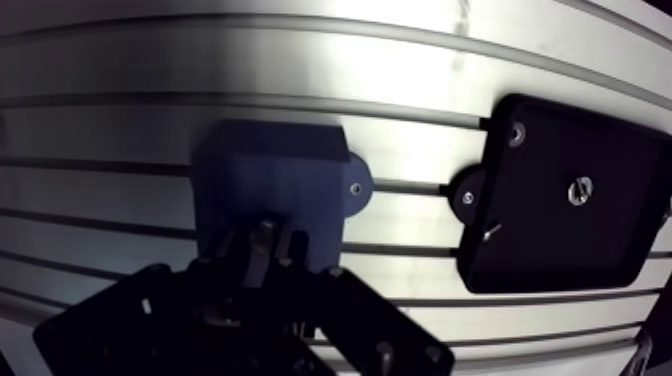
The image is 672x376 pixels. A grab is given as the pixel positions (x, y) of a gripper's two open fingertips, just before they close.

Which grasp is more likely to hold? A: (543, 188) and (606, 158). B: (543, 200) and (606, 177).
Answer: B

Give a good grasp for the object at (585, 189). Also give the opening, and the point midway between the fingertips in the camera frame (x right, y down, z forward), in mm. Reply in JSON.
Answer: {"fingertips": [[567, 168], [584, 204]], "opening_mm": 40, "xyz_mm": [190, -9, 254]}

